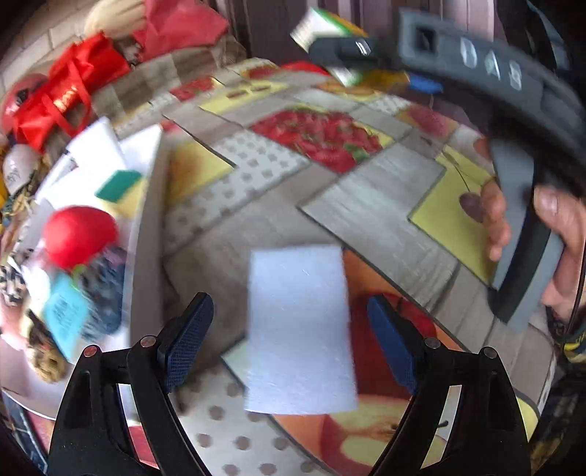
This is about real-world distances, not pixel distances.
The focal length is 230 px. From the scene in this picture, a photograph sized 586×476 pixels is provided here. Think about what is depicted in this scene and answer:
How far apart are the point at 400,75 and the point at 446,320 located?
0.16 metres

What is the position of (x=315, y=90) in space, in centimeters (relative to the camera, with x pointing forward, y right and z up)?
(32.2, 4.3, 25.4)

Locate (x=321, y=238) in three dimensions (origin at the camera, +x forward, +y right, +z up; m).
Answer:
(0.152, 0.021, 0.001)

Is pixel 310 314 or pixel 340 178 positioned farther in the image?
pixel 340 178

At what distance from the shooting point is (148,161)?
0.24 meters

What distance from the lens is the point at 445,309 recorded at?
0.11 meters

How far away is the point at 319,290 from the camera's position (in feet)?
0.43

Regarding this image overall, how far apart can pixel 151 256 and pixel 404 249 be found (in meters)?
0.17

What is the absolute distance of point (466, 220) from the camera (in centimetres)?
15.1

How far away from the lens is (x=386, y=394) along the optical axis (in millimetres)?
90

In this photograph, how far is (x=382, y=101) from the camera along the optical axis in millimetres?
282

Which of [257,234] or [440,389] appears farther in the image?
[257,234]

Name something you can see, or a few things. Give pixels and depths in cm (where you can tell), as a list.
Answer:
- white box (146, 234): 13.1 cm
- green-yellow sponge (121, 186): 16.8 cm
- white foam sheet (299, 329): 11.7 cm
- fruit-patterned tablecloth (366, 212): 16.2 cm
- red ball (78, 234)

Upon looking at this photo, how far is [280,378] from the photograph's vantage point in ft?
0.34

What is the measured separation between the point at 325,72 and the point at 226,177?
688 millimetres

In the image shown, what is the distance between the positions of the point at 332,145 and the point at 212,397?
238 mm

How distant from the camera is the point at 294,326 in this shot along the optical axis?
0.12m

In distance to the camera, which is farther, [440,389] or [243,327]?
[243,327]
